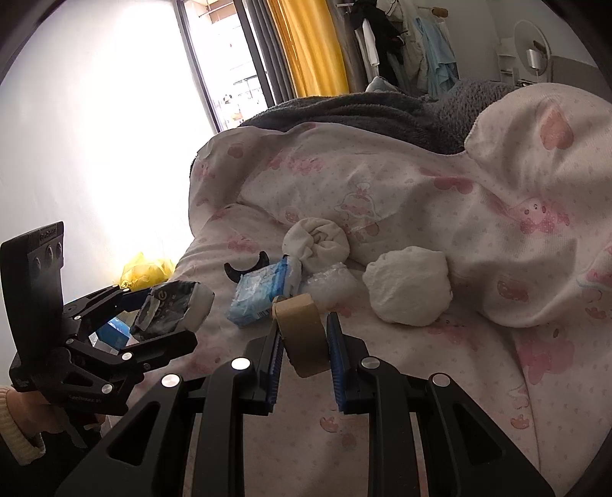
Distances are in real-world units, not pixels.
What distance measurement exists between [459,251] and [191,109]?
90.49 inches

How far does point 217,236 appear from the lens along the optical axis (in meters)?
0.37

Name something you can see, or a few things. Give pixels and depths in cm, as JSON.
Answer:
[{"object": "white cloth ball", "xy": [407, 284], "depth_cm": 16.4}, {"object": "brown tape roll", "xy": [305, 333], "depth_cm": 10.2}, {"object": "yellow bag", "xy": [148, 269], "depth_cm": 96.0}]

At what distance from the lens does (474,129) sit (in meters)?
0.15

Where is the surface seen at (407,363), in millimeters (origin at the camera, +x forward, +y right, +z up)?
(144, 73, -75)

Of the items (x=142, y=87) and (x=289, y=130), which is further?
(x=142, y=87)

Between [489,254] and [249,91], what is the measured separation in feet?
10.83

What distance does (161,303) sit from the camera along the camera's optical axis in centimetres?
15.6

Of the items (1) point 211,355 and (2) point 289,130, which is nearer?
(1) point 211,355

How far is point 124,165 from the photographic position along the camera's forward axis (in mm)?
1003

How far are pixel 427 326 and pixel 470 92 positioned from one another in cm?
22.6

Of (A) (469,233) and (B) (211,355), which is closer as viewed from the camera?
(A) (469,233)

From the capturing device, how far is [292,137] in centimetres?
35.3

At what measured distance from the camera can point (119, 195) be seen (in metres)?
0.98

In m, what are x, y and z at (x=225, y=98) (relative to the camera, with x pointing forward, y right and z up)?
(2.060, -0.893, 1.773)

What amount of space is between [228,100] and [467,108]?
278.7cm

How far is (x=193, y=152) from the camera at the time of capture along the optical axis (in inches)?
67.24

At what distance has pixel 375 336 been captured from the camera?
0.17 m
